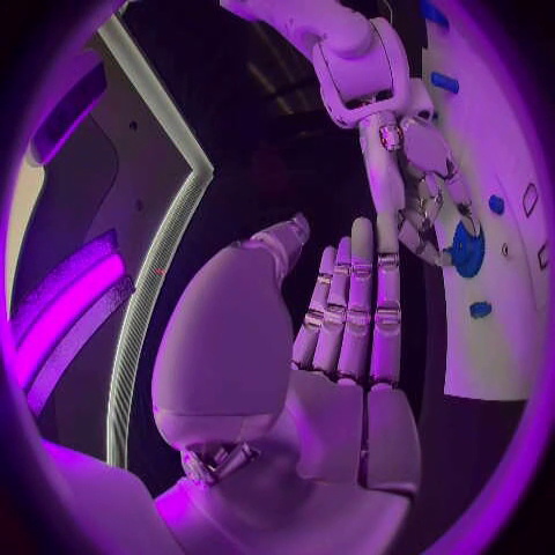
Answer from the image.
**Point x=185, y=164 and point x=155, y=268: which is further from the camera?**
point x=185, y=164

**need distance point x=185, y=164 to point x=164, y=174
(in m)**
0.27

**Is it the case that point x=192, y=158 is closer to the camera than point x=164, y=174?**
no

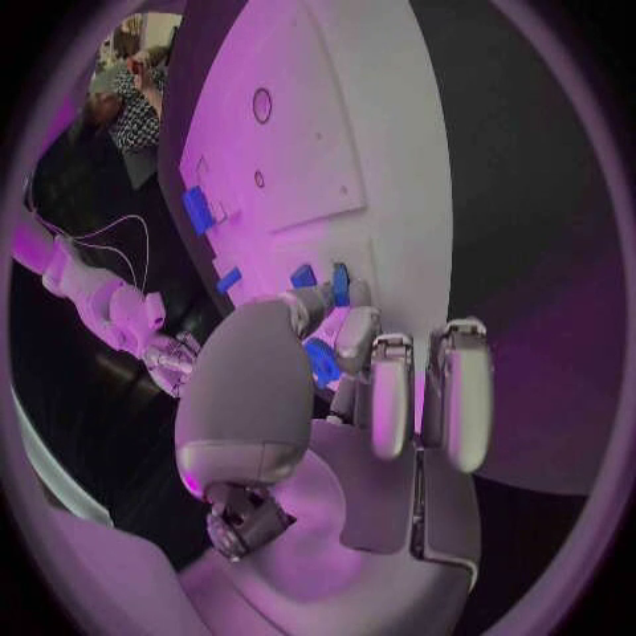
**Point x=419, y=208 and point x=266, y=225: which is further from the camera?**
point x=266, y=225

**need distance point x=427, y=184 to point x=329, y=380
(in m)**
0.22

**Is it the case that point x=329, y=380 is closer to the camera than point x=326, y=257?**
no

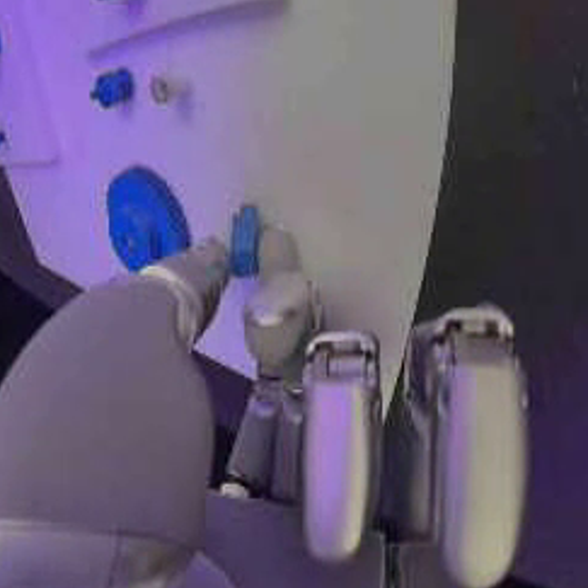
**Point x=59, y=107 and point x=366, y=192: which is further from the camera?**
point x=59, y=107

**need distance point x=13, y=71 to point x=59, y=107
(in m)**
0.05

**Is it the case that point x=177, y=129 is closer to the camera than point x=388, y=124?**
no

